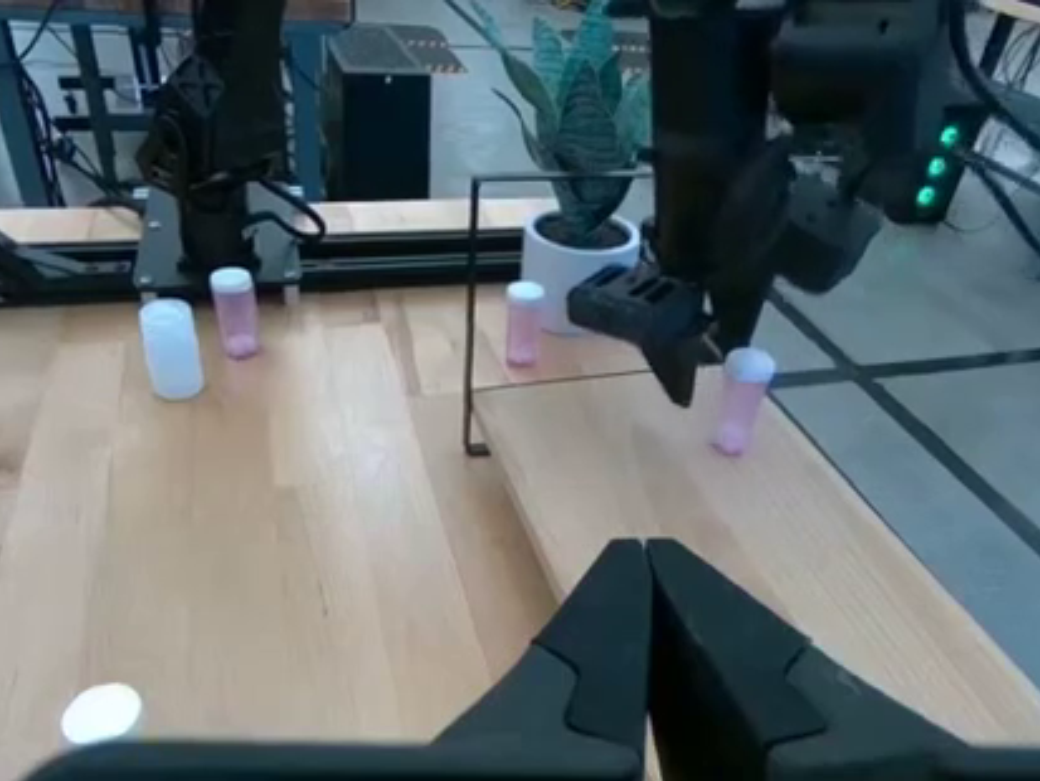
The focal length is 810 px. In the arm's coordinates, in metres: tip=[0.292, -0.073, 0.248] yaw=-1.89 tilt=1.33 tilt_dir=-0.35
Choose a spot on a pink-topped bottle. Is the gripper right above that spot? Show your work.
Pink-topped bottle: at (741, 399)
Spot straight below the gripper: below the picture
Offset right in the picture ~ 0.115 m
Offset up in the picture ~ 0.331 m
Picture right, in the arm's axes = (cos(yaw), sin(yaw)) = (cos(-1.89), sin(-1.89)) = (-0.314, -0.949)
Picture up, in the arm's axes = (-sin(yaw), cos(yaw)) = (0.949, -0.314)
Move = offset right * picture right + offset up * picture up = 0.115 * (-0.314, -0.949) + 0.331 * (0.949, -0.314) = (0.278, -0.213) m
Goal = tip + move = (0.292, -0.073) + (0.278, -0.213) = (0.570, -0.286) m
Length of the move = sqrt(0.278**2 + (-0.213)**2) = 0.350 m
Lined up (within 0.02 m)? 0.350 >= 0.02, so no
